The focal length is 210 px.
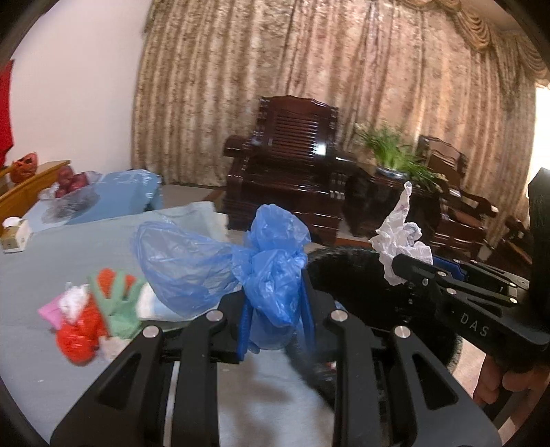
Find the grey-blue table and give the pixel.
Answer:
(51, 248)

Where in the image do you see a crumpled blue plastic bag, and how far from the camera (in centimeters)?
(220, 264), 11.9 centimeters

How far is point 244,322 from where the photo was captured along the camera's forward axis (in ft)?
0.26

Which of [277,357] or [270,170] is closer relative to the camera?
[277,357]

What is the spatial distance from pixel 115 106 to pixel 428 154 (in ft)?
10.81

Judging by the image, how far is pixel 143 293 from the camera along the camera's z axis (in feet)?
0.75

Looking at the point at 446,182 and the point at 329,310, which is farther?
the point at 446,182

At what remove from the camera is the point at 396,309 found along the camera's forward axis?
382 mm

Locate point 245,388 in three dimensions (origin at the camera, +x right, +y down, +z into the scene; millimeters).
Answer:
(-34, 180, 181)

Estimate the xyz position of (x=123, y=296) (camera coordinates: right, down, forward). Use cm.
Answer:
(-22.3, 10.3, 23.5)

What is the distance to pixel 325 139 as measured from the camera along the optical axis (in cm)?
167.7

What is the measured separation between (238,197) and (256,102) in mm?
1061

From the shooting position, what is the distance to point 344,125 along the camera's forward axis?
176.7cm

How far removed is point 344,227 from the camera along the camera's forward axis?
1692 mm

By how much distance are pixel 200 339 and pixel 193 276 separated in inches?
2.33

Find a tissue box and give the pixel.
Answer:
[13,234]

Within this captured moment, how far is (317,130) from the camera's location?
167.5 centimetres

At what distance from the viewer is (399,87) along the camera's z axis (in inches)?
58.51

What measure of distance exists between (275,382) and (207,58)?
7.988 ft

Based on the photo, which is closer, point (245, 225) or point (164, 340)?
point (164, 340)
